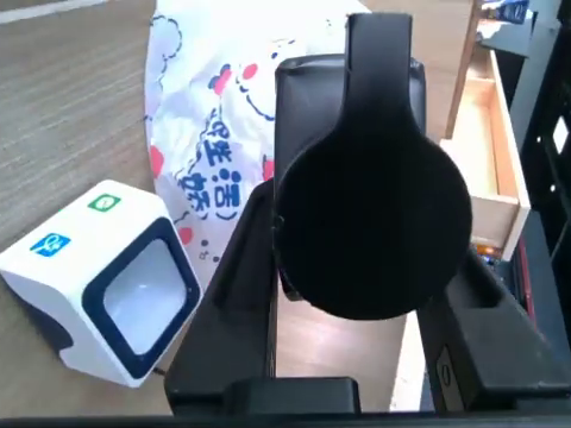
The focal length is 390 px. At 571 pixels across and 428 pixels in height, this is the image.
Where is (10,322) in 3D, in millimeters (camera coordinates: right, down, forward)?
(-176, 70, 258)

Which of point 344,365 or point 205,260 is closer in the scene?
point 205,260

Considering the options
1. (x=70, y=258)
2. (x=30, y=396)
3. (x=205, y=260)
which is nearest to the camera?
(x=70, y=258)

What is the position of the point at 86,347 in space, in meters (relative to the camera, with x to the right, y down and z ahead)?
(-0.128, 0.087, 0.258)

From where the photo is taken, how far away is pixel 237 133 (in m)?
0.286

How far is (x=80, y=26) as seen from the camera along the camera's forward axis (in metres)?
0.262

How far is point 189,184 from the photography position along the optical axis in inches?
12.29

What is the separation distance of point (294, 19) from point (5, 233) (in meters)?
0.261

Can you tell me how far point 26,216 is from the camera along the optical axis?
0.254 meters

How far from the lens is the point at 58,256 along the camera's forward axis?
0.237 meters

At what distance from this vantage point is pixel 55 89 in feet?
0.836

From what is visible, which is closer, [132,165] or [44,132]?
[44,132]

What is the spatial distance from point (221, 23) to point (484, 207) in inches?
29.17

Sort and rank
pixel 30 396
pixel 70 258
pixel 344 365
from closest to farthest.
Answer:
pixel 70 258 < pixel 30 396 < pixel 344 365

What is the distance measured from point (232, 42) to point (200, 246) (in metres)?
0.187

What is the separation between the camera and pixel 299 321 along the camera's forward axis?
62.8cm

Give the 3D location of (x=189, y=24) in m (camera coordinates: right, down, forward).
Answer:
(-0.075, -0.150, 0.310)

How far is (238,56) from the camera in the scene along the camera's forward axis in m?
0.314

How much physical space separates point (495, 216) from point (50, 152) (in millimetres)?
860

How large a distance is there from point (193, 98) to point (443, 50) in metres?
0.591

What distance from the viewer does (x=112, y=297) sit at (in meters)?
0.253

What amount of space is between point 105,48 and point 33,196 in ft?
0.379
